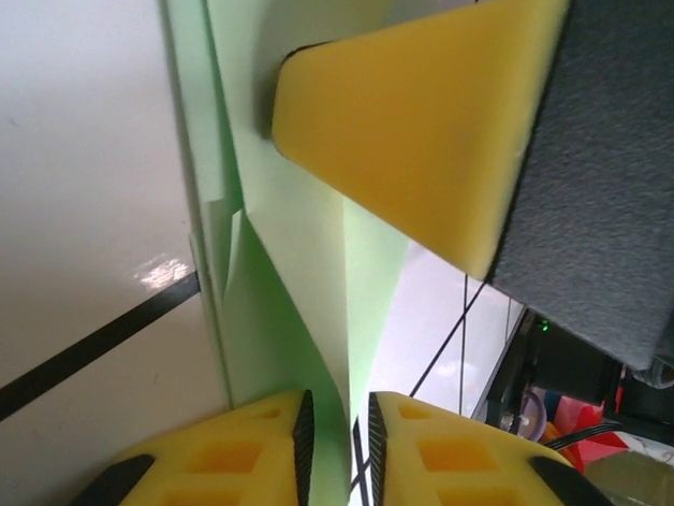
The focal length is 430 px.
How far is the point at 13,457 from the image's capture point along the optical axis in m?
0.054

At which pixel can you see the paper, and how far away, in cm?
[305, 242], 8.9 cm

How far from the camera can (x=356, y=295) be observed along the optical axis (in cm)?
11.4

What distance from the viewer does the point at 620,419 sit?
1.049ft

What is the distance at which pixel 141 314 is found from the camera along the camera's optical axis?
65 mm

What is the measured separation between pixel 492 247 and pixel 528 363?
0.352m

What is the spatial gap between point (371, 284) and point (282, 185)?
0.048 meters

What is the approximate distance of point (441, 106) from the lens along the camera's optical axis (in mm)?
53

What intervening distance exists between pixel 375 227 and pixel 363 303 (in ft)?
0.070

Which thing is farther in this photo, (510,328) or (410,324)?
(510,328)

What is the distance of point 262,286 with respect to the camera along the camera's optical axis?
0.086m

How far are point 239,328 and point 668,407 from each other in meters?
0.346

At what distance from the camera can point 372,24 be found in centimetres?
10.1

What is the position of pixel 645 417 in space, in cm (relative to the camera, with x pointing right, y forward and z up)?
(22.4, 30.6, -11.9)

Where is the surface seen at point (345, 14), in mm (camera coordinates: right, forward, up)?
(2, 91, 51)

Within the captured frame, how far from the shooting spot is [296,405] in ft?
0.265

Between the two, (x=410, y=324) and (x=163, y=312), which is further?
(x=410, y=324)

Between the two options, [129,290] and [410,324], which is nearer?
[129,290]
